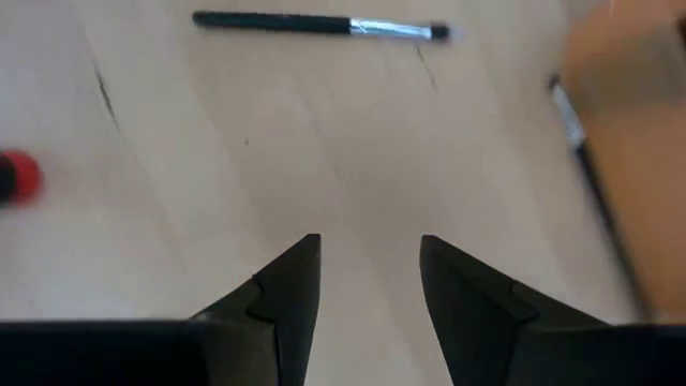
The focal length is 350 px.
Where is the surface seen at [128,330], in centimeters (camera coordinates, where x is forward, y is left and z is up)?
(3.4, 2.1, -1.4)

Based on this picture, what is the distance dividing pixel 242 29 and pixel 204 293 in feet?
0.48

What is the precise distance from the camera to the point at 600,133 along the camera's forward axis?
0.535 feet

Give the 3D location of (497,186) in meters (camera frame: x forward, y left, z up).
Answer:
(0.182, -0.082, 0.002)

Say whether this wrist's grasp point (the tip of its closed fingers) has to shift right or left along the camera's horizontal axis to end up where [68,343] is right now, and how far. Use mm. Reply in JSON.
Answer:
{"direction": "left", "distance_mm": 37}

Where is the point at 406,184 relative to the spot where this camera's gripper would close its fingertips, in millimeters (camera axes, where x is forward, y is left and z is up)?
(75, -24, 21)

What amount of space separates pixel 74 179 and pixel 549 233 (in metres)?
0.26

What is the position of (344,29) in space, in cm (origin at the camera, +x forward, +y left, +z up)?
(17.7, -0.2, 8.2)

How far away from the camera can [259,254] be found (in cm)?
19.1

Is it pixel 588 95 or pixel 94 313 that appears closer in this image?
pixel 588 95

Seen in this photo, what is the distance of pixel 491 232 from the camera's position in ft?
0.60

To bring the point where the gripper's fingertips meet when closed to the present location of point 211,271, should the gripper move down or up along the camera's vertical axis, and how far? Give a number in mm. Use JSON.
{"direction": "down", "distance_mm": 27}

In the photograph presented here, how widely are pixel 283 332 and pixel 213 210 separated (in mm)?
141

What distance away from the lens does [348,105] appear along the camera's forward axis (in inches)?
7.20

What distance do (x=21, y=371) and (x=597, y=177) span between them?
220 mm

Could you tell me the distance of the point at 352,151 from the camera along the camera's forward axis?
0.606 feet

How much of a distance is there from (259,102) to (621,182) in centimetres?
18.3

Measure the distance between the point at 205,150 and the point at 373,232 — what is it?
0.10 meters

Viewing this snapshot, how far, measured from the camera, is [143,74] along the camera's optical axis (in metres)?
0.19

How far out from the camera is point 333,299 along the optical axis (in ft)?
0.63

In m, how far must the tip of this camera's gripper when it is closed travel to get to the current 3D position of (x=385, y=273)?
0.09

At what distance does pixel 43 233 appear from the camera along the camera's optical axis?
19.7cm

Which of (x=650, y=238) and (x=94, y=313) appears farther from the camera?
(x=94, y=313)

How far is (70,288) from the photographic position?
199 millimetres

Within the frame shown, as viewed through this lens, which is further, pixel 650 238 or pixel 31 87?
pixel 31 87
